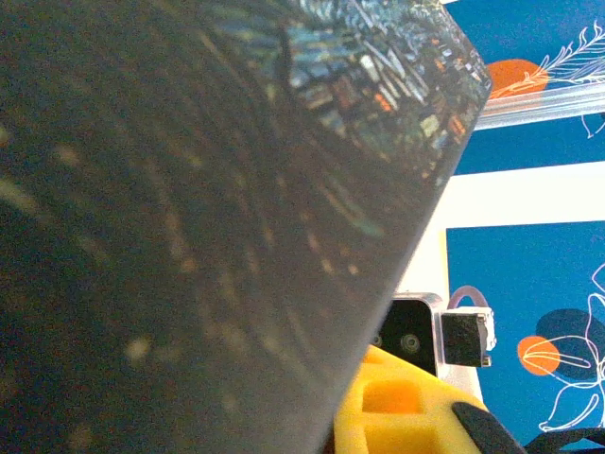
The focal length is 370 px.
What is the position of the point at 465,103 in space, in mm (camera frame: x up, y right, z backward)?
(29, 38, -87)

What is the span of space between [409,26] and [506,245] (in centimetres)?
69.2

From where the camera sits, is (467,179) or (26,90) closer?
(26,90)

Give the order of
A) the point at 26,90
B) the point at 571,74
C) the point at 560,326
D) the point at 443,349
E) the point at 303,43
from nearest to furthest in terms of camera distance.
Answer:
the point at 26,90
the point at 303,43
the point at 443,349
the point at 560,326
the point at 571,74

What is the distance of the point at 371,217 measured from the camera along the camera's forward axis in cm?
6.3

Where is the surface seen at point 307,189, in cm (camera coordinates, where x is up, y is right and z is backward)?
(0.6, 0.1, -6.1)

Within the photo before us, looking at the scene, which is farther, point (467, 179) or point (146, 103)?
point (467, 179)

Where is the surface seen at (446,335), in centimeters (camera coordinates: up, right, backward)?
(-5.1, 6.7, -17.2)

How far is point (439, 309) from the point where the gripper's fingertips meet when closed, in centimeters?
10.4

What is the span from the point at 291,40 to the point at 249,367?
55mm

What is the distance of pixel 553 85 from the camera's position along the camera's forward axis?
2.228ft

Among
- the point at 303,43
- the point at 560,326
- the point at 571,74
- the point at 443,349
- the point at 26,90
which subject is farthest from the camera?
the point at 571,74

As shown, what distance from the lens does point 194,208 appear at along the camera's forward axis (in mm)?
52

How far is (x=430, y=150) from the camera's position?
74 mm

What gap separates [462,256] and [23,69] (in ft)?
2.418

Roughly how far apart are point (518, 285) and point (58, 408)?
0.735 meters

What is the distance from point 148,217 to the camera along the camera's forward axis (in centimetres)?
4.9

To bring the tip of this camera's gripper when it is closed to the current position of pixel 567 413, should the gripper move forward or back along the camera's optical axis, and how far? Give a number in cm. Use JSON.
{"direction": "forward", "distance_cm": 47.5}

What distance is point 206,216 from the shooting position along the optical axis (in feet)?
0.172

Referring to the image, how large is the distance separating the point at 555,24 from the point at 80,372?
0.737 meters

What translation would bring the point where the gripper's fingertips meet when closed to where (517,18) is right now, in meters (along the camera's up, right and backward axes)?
(0.349, 0.322, -0.462)

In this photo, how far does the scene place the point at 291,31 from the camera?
6.6 cm

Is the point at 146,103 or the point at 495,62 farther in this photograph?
the point at 495,62

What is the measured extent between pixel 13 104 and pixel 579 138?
0.860 metres

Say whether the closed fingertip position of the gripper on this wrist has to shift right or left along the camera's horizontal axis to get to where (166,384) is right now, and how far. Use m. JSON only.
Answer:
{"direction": "left", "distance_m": 0.018}

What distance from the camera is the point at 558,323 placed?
60.9cm

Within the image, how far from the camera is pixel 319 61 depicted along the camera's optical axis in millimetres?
68
